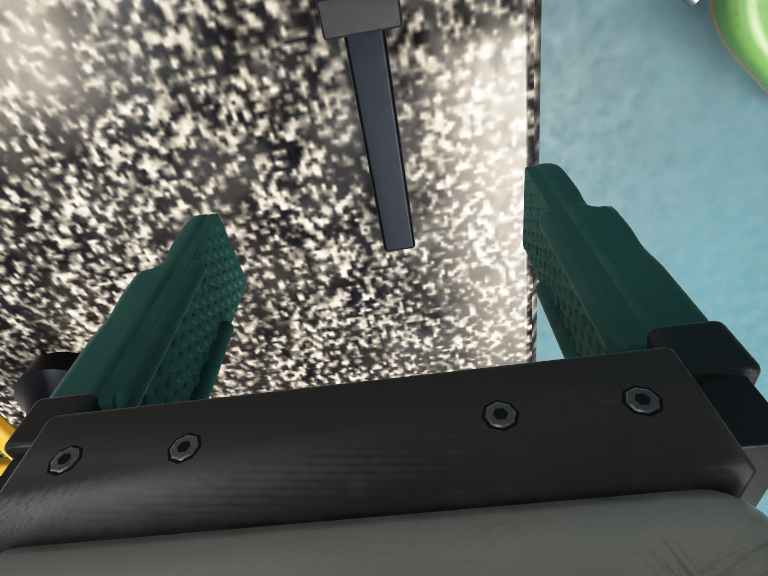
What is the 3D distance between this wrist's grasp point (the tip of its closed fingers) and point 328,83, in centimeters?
18.3

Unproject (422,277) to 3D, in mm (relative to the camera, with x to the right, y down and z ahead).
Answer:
(32, -9, 388)

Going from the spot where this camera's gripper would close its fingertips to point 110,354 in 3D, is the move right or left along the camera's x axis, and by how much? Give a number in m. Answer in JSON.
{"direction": "left", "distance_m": 0.054}

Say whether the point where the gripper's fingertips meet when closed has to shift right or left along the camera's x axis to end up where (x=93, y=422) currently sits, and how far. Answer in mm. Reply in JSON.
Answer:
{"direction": "left", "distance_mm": 41}

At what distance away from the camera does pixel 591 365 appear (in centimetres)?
6.5

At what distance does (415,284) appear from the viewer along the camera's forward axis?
39.2cm

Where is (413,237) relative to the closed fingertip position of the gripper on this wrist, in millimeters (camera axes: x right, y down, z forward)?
(25, -18, 196)

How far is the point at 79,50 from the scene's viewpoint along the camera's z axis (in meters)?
0.28

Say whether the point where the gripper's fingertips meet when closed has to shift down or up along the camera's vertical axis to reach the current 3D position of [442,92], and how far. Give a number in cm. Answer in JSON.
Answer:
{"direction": "up", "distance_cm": 10.6}

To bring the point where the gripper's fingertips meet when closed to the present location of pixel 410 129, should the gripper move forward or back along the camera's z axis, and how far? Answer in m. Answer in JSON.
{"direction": "forward", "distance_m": 0.161}

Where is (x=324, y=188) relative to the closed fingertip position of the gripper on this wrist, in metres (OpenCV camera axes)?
(-0.040, -0.053, 0.187)

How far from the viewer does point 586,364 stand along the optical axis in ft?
0.21

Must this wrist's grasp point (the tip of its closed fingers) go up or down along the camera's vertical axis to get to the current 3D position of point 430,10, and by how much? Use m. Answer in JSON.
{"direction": "up", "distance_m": 0.142}

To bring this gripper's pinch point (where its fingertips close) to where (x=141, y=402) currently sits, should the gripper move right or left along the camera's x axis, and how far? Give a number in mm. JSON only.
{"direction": "left", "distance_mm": 48}

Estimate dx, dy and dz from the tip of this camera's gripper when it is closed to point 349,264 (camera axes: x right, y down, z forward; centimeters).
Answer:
(-2.5, 0.0, 22.8)

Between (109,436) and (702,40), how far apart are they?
4.186 ft

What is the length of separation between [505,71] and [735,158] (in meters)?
1.17

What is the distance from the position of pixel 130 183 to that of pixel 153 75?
0.08m

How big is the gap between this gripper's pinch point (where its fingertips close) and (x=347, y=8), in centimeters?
16.0

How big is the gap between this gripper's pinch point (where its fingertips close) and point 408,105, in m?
0.18
